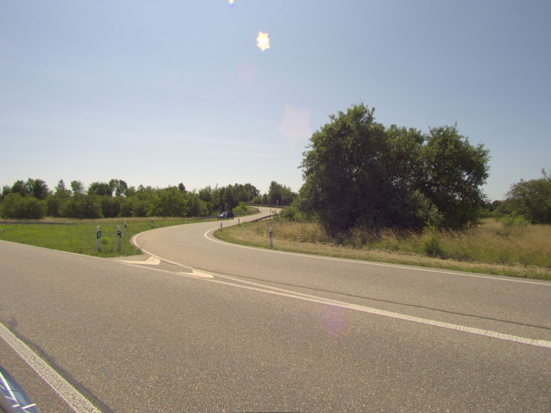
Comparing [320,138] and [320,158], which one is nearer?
[320,138]

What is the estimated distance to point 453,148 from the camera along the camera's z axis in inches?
837

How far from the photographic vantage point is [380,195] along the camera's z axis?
23.9 m

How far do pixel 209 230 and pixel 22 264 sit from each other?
2929 cm

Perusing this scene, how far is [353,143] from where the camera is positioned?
2151cm

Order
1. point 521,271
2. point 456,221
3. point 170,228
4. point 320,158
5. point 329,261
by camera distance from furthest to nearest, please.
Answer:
point 170,228
point 320,158
point 456,221
point 329,261
point 521,271

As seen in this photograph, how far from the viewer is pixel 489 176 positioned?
21.2 metres

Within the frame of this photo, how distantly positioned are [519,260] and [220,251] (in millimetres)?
11585

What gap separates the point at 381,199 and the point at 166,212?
61.0m

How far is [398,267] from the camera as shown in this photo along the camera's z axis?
10011 millimetres

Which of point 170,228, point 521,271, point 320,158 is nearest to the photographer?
point 521,271

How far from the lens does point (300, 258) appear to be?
12636 mm

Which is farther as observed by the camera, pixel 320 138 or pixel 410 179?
pixel 410 179

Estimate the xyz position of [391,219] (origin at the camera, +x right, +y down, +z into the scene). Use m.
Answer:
(7.25, 0.80, 21.53)

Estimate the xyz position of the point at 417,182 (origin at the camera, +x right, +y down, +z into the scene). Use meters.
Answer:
(9.34, -1.53, 22.55)

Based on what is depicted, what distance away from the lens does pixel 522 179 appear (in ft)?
141

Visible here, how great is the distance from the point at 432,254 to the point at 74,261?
13.5 m

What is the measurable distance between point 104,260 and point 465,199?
21701mm

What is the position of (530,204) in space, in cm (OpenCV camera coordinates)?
(2924, -19, 3955)

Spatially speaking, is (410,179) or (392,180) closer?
(392,180)

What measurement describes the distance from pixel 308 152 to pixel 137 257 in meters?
13.5

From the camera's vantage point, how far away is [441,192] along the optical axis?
72.9 feet

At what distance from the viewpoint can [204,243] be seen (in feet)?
66.5
